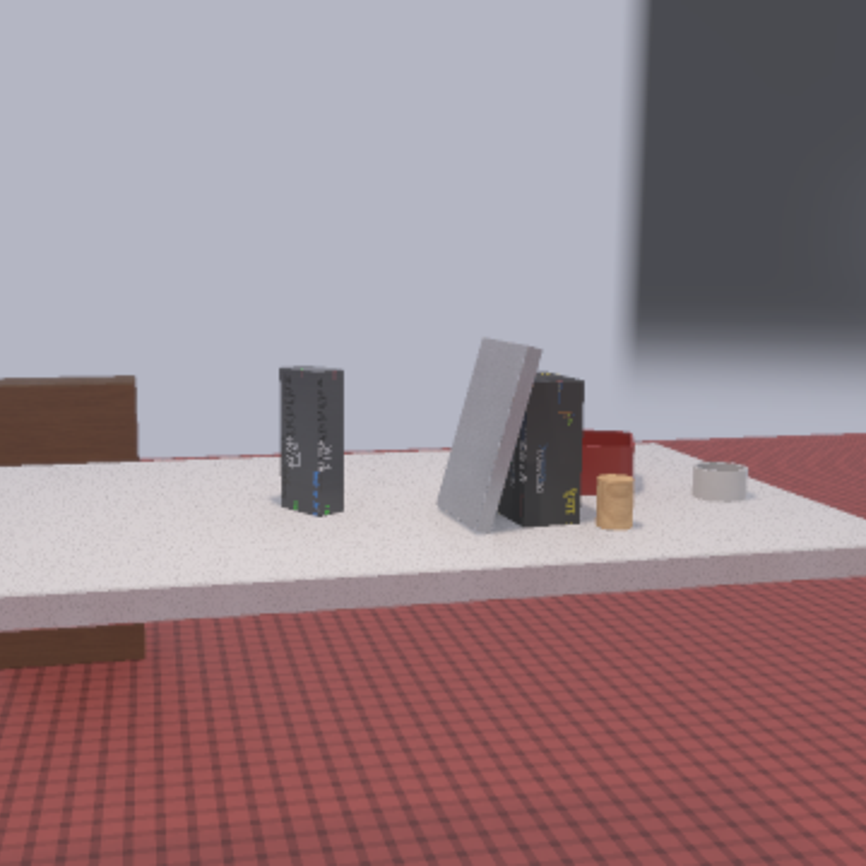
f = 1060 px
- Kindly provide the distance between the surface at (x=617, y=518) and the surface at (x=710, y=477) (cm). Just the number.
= 17.6
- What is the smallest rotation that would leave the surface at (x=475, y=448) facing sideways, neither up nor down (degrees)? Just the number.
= 16
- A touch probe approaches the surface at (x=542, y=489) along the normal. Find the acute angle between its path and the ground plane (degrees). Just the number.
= 0
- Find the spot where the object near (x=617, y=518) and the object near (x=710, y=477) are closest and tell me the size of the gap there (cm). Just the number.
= 14.6
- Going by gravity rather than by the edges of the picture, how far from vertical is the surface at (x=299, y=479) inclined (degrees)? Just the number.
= 0
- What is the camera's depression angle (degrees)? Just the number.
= 9
